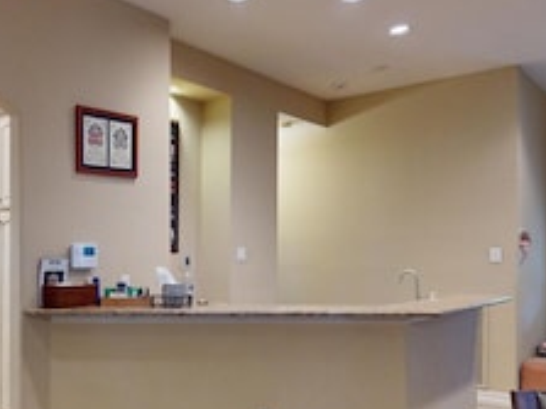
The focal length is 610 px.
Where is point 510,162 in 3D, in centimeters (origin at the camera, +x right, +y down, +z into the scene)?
(185, -32, 621)

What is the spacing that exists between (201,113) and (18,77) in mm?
2500

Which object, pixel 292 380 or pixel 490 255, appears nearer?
pixel 292 380

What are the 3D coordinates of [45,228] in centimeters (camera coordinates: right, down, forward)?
(-125, 13, 316)

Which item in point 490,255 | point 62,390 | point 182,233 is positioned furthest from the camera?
point 490,255

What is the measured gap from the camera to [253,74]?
5.72 metres

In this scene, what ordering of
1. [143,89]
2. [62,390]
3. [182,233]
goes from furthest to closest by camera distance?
[182,233], [143,89], [62,390]

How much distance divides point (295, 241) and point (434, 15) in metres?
3.03

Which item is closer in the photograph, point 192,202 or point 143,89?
point 143,89

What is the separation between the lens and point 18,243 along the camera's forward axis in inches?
119

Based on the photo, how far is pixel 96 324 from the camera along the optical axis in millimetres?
3235

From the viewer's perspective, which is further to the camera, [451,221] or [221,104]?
[451,221]

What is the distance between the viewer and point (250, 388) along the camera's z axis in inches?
136

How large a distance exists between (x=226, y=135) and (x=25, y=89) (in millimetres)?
2409

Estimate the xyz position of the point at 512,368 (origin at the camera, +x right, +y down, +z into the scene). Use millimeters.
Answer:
(1907, 1450, 6115)

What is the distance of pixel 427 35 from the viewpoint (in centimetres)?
520

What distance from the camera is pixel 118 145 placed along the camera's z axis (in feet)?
12.0

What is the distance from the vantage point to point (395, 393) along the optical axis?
3621 mm

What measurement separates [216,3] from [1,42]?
155cm

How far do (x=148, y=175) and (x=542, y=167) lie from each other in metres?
4.59

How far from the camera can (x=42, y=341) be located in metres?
3.12

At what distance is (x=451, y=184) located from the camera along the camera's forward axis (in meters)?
6.41

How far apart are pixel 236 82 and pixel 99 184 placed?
87.5 inches
